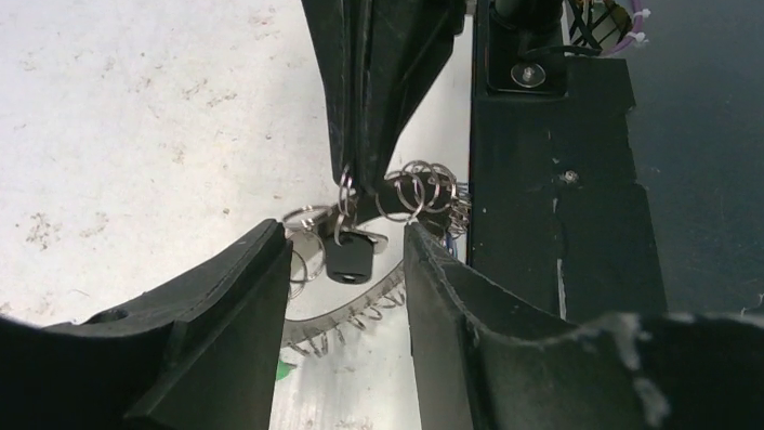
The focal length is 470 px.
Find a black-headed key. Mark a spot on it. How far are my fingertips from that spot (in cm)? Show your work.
Where the fingertips would meet: pixel (342, 229), depth ≈ 14.9 cm
Black-headed key: pixel (350, 257), depth ≈ 19.8 cm
Ahead = object depth − fingertip depth = 19.8 − 14.9 = 4.9 cm
Right of the fingertips ≈ 0.1 cm
Down from the fingertips ≈ 1.7 cm
Straight-line distance = √(ahead² + right² + down²) = √(4.9² + 0.1² + 1.7²) = 5.2 cm
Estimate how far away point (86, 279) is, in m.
0.364
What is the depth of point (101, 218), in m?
0.391
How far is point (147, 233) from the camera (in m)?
0.381
